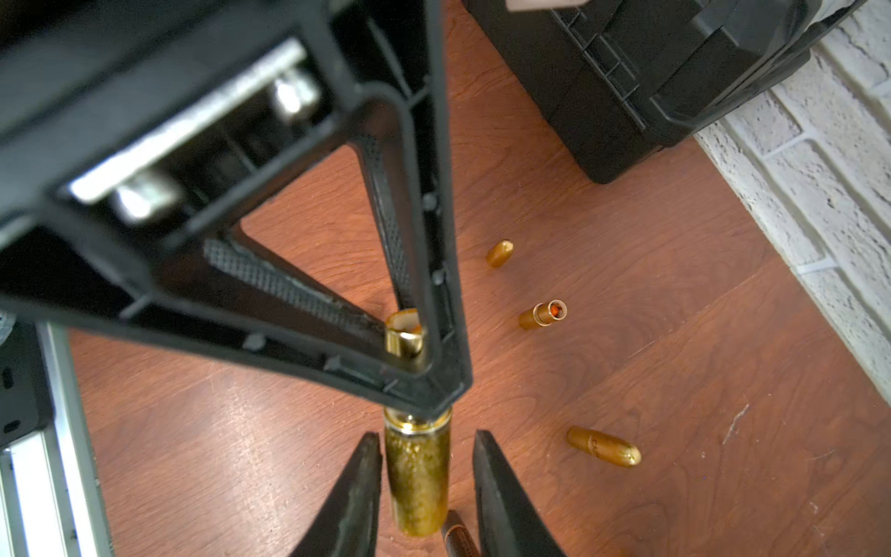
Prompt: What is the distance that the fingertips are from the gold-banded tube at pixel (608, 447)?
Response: My estimate: 21.2 cm.

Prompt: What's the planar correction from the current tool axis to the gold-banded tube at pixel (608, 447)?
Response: Move 13.6 cm right and 13.1 cm down.

